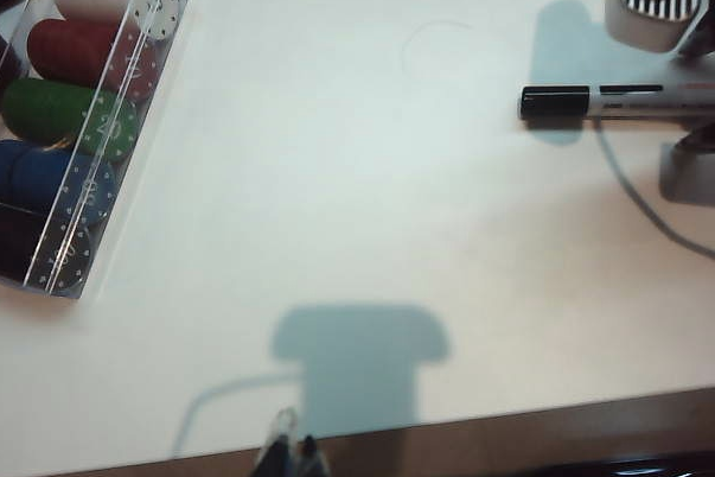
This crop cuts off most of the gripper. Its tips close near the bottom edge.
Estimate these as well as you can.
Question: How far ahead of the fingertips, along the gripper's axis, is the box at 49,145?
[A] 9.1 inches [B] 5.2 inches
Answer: A

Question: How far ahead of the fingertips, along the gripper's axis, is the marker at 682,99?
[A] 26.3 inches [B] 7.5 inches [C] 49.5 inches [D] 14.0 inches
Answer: B

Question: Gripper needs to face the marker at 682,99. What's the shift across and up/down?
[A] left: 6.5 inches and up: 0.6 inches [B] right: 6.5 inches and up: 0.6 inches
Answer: B

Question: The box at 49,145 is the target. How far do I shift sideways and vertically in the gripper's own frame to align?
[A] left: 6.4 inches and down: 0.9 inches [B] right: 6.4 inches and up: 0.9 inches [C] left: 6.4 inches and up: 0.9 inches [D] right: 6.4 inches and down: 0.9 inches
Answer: A

